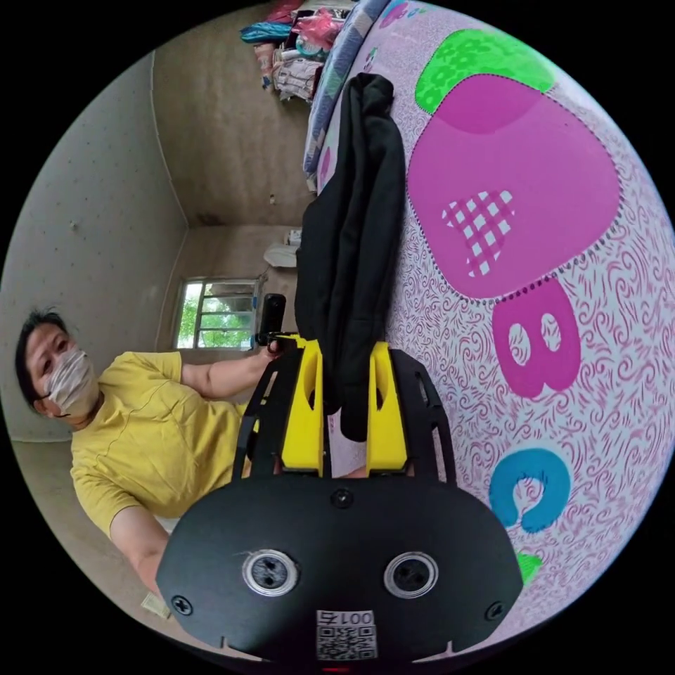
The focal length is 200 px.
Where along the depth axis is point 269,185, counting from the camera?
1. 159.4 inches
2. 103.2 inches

2.

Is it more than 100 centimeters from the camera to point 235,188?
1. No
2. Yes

2.

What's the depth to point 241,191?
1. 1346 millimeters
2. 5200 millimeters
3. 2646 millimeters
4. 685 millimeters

3.

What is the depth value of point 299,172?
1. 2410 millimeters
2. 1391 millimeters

1.

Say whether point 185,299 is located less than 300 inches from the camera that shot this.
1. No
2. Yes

2.

